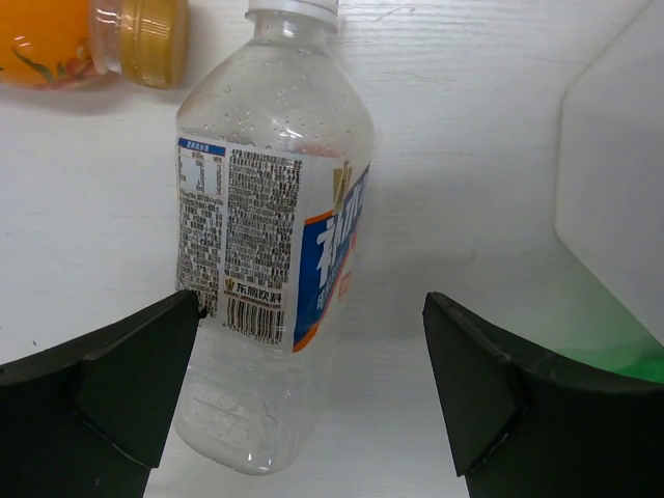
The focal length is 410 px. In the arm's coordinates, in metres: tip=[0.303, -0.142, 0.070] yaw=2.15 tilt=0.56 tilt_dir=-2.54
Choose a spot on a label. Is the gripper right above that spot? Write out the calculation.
Label: pixel (271, 300)
Going straight down, the gripper lands at: (309, 298)
Error right in the picture ≈ -0.012 m
Error up in the picture ≈ 0.004 m
Picture right, in the arm's axes = (cos(yaw), sin(yaw)) = (cos(2.15), sin(2.15)) = (-0.547, 0.837)
Picture up, in the arm's axes = (-sin(yaw), cos(yaw)) = (-0.837, -0.547)
Move = error right × picture right + error up × picture up = -0.012 × (-0.547, 0.837) + 0.004 × (-0.837, -0.547) = (0.003, -0.012) m
Goal = tip + move = (0.303, -0.142) + (0.003, -0.012) = (0.306, -0.154) m
Length of the move = √(0.003² + (-0.012)²) = 0.012 m
Lined up (within 0.02 m)? 0.012 < 0.02, so yes
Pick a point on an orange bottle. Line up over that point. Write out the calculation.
Orange bottle: pixel (58, 44)
Going straight down, the gripper lands at: (309, 298)
Error right in the picture ≈ -0.085 m
Error up in the picture ≈ 0.086 m
Picture right, in the arm's axes = (cos(yaw), sin(yaw)) = (cos(2.15), sin(2.15)) = (-0.547, 0.837)
Picture up, in the arm's axes = (-sin(yaw), cos(yaw)) = (-0.837, -0.547)
Move = error right × picture right + error up × picture up = -0.085 × (-0.547, 0.837) + 0.086 × (-0.837, -0.547) = (-0.025, -0.118) m
Goal = tip + move = (0.303, -0.142) + (-0.025, -0.118) = (0.278, -0.260) m
Length of the move = √((-0.025)² + (-0.118)²) = 0.121 m
Lined up before moving (within 0.02 m)? 0.121 ≥ 0.02, so no
